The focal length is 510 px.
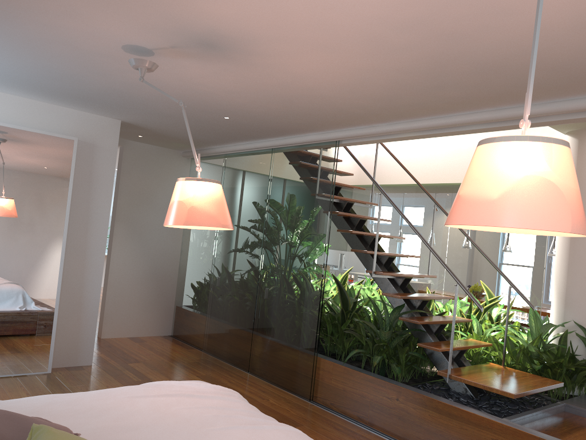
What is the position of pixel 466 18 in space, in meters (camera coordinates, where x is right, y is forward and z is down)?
(0.70, 2.06, -0.82)

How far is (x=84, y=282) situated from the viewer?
474 centimetres

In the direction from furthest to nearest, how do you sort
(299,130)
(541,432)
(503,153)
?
(299,130), (541,432), (503,153)

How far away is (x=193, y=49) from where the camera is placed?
2745mm

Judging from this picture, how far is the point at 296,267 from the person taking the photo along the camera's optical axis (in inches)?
185

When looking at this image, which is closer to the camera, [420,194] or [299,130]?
[299,130]

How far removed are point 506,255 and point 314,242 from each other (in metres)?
2.53

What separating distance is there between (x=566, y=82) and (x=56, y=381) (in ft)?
14.1

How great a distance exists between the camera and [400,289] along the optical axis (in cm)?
448

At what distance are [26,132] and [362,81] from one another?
9.72ft

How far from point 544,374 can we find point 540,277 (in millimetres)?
1717

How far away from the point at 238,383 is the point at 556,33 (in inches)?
150

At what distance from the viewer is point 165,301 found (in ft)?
21.0

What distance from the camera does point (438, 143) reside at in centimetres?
641

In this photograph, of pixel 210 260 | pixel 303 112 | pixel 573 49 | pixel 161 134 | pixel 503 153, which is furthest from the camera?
pixel 210 260

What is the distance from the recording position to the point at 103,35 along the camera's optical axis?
268 cm

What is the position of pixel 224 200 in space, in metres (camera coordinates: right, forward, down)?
(-0.34, 2.56, -0.10)

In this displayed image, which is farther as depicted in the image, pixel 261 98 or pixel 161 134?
pixel 161 134

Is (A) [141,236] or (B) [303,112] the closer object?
(B) [303,112]

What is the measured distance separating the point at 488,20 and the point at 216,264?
4.27m

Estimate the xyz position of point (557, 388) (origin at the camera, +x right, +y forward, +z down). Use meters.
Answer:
(2.05, 3.92, 1.30)

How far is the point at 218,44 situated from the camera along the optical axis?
2.64 meters

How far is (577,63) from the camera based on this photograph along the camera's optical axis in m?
2.40
